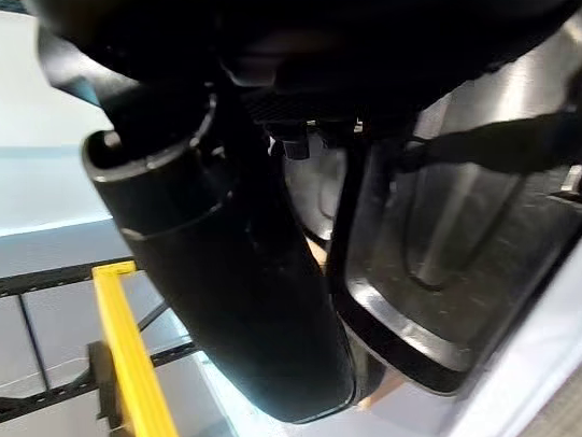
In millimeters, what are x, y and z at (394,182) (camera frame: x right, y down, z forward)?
(82, -29, 260)

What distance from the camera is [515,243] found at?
7.80 inches

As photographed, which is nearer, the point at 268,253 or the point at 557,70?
the point at 268,253

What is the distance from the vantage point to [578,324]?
0.155 m

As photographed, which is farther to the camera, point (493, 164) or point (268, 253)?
point (493, 164)

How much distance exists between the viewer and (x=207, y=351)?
71 millimetres

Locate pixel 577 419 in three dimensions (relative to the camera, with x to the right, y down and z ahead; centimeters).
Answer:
(51.8, 36.3, 55.2)

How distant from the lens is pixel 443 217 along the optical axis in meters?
0.236

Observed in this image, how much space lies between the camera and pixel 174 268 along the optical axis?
61mm

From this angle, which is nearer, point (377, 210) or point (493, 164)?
point (493, 164)

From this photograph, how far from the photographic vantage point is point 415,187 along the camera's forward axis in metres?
0.250

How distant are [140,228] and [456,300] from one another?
0.239 m

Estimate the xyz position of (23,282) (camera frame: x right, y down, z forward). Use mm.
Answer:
(-663, 159, 818)

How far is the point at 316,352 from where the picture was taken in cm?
7.5

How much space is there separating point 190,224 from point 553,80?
208 millimetres

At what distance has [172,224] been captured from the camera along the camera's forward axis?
0.057 meters

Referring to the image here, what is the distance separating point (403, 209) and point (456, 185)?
0.045 meters

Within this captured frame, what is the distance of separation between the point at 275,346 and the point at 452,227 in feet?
0.664

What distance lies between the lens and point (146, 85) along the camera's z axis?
0.183ft

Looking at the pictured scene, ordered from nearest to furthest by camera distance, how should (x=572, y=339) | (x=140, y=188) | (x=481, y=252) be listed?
(x=140, y=188) < (x=572, y=339) < (x=481, y=252)

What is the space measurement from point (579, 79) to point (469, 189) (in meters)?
0.080

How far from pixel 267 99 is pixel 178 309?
48 mm

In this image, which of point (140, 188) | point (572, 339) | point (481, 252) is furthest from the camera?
point (481, 252)
